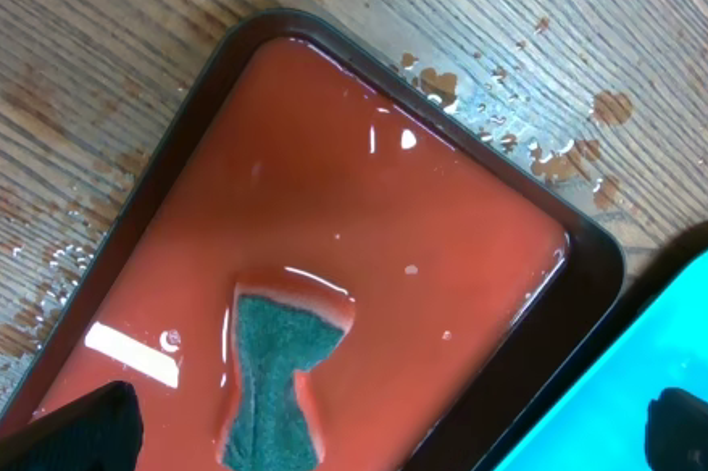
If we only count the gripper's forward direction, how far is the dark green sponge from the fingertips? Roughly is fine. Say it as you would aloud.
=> One hundred five millimetres
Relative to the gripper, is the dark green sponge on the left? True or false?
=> True
